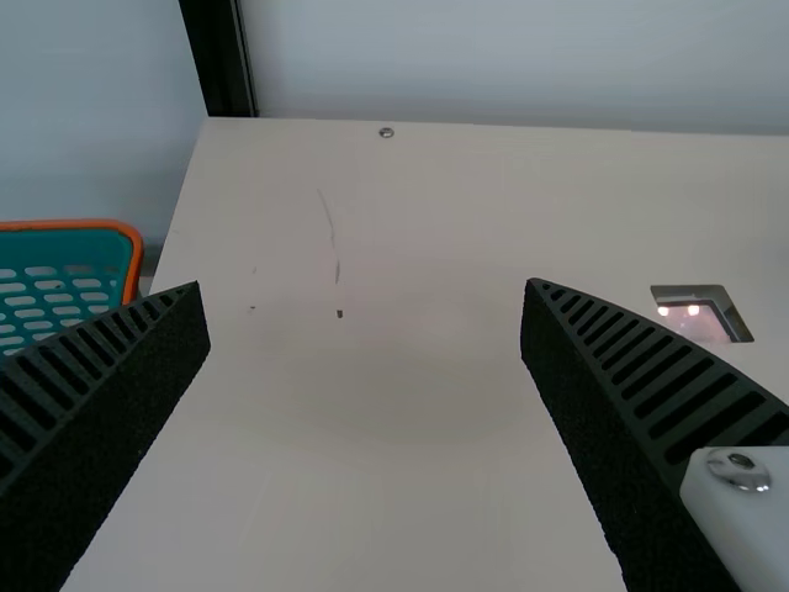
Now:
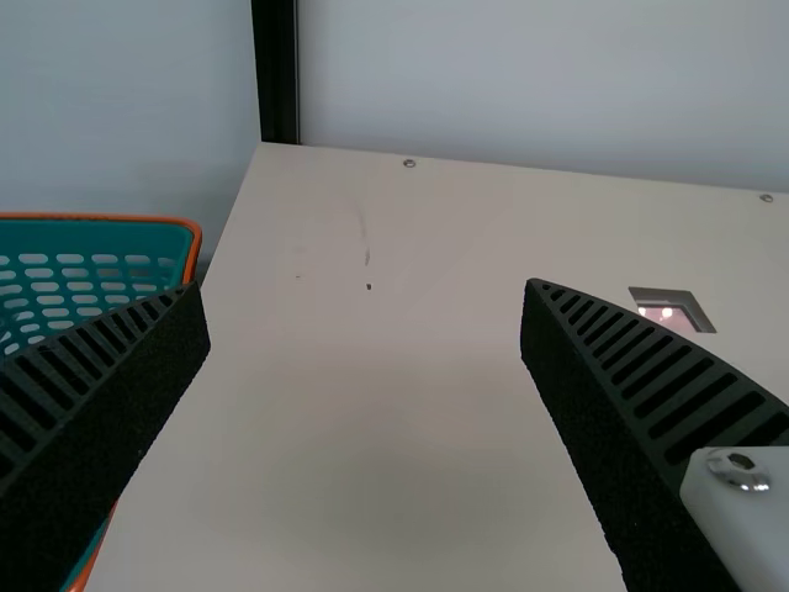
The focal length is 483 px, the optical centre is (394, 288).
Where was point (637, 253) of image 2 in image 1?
[657, 233]
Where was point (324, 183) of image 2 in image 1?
[284, 168]
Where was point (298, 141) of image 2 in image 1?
[253, 110]
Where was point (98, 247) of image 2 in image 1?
[29, 260]
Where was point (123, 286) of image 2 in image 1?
[71, 297]
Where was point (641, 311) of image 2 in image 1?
[663, 310]
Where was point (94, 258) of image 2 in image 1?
[28, 271]
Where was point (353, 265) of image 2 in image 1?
[320, 281]
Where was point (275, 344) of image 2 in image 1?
[229, 401]
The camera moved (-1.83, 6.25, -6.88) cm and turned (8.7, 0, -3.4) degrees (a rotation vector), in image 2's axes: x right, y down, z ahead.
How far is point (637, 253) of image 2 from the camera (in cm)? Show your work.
Match in image 1: (657, 233)
Lens distortion: small
With the camera's turn undone = (657, 233) rotated by (-8.7, 0, 3.4) degrees = (657, 322)
Parallax in y = 322 - 253 = 69 px
Pixels from centre = 322 - 288 = 34 px
Depth = (focal length · move down - pixels from centre · move ahead) / parallax = (483 · 6.25 - 34 · (-6.88)) / 69 = (3018.75 - (-233.92)) / 69 = 3252.67 / 69 = 47.1 cm
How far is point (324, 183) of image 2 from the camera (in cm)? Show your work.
Match in image 1: (284, 168)
Lens distortion: small
With the camera's turn undone = (284, 168) rotated by (-8.7, 0, 3.4) degrees = (292, 237)
Parallax in y = 237 - 183 = 54 px
Pixels from centre = 237 - 288 = -51 px
Depth = (focal length · move down - pixels from centre · move ahead) / parallax = (483 · 6.25 - (-51) · (-6.88)) / 54 = (3018.75 - 350.88) / 54 = 2667.87 / 54 = 49.4 cm
